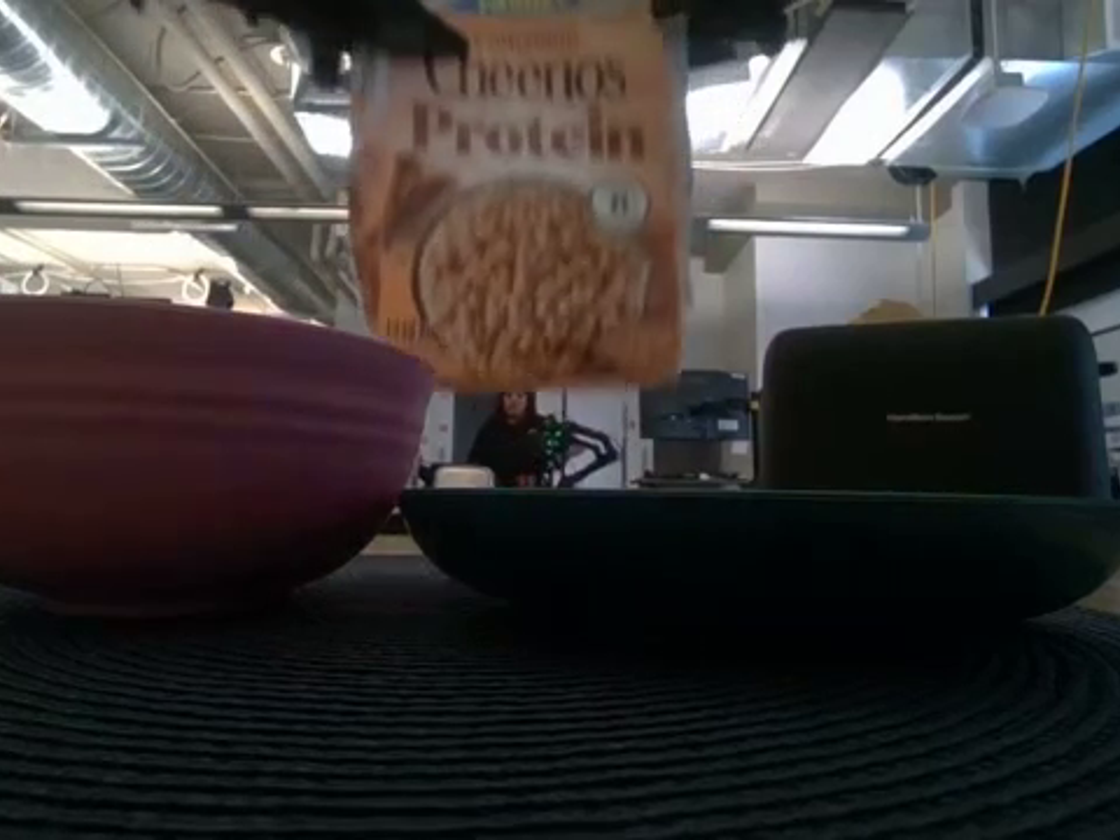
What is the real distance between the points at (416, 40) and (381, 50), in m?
0.029
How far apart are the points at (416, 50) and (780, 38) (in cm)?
28.1
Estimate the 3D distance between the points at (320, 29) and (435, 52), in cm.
7.8
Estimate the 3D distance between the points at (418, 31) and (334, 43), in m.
0.059
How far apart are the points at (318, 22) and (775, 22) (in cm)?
33.3
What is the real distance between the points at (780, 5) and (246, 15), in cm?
38.3
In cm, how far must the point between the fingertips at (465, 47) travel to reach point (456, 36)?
1.2
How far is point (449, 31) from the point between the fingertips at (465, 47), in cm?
1.8
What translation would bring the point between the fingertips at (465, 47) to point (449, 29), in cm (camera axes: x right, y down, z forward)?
-1.0, -0.6, -1.4
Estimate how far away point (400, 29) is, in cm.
50.9
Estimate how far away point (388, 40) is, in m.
0.504
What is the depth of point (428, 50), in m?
0.529
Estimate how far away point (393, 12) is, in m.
0.512
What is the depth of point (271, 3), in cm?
48.3
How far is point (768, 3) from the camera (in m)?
0.583
